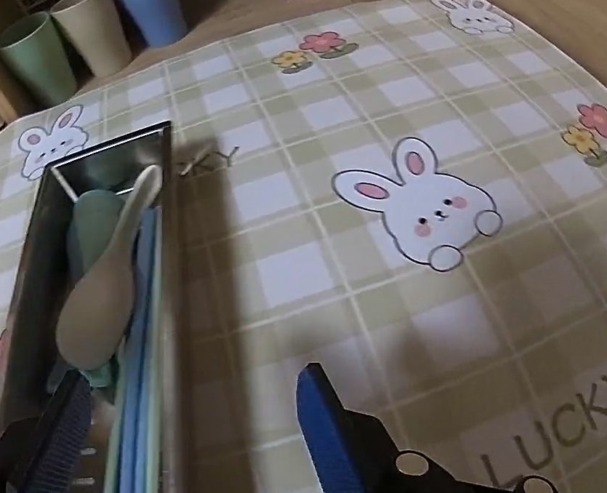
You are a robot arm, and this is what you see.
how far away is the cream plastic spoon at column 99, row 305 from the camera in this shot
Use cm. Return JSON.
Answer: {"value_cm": 20.3}
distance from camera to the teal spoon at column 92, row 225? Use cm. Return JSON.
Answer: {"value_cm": 25.2}
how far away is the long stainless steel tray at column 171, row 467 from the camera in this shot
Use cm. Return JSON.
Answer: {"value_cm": 14.7}
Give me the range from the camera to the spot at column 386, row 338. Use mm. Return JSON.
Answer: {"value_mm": 210}
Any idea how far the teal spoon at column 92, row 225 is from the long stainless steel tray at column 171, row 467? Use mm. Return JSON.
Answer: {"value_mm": 164}
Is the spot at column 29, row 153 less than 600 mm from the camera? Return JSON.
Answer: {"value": true}
